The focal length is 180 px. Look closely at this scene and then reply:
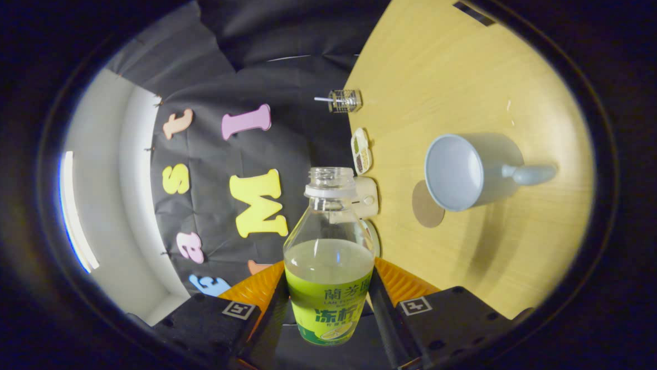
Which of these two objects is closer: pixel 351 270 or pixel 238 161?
pixel 351 270

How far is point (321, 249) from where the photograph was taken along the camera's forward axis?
98 mm

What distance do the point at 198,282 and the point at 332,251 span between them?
1.42 m

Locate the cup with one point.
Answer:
[463,173]

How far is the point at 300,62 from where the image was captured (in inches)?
30.41

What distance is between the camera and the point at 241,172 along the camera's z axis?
0.81m

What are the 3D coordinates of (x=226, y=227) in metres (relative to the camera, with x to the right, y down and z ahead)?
(-0.538, 0.255, 0.813)

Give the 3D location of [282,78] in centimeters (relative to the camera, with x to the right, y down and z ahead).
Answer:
(-24.9, -65.3, 78.1)

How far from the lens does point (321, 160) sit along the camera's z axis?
0.81 m

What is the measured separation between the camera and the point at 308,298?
0.09 m

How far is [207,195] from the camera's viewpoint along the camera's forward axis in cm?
80.1

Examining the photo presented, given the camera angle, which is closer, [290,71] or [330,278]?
[330,278]

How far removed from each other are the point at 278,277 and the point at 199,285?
54.96 inches

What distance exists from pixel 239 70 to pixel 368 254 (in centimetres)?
121.3

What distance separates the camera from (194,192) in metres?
0.79

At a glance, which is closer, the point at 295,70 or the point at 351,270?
the point at 351,270

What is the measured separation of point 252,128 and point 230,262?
0.85 m

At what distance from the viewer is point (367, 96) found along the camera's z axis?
1.684ft
